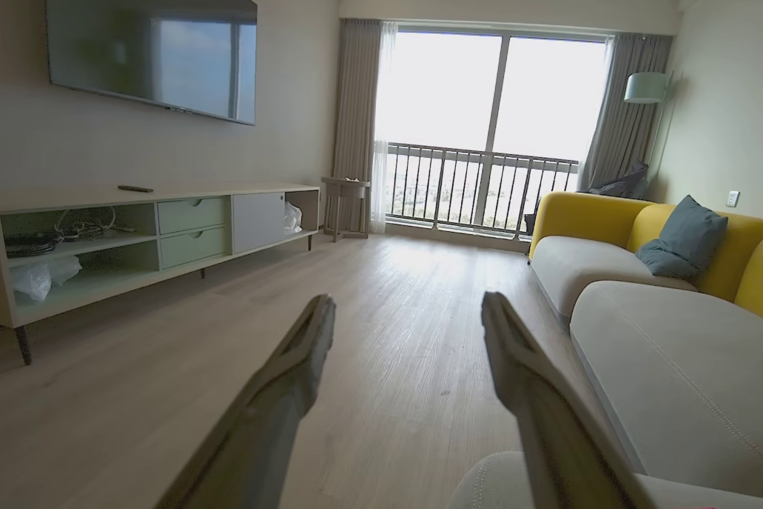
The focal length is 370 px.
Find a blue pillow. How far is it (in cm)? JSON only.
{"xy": [679, 238], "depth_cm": 148.8}
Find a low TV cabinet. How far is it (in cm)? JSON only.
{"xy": [117, 238], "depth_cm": 132.7}
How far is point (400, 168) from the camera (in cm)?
368.5
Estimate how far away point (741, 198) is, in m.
1.68
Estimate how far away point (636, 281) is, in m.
1.46
